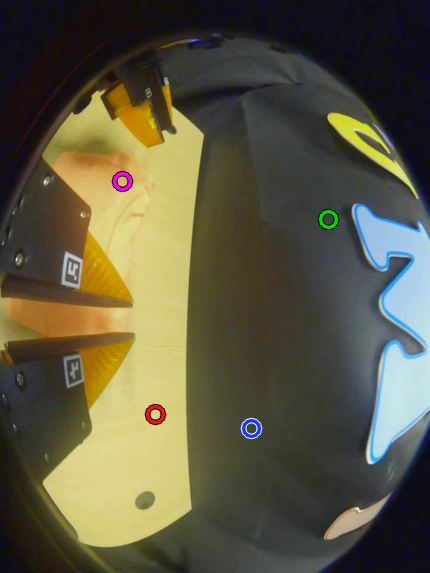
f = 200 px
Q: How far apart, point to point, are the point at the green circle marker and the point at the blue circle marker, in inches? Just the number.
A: 16.8
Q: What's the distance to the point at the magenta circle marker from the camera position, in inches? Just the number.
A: 11.5
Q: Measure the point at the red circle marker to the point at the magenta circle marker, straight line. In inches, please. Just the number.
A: 17.9
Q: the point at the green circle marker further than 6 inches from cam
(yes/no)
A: yes
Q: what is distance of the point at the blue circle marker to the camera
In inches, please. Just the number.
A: 11.2
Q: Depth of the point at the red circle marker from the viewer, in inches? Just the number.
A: 11.1
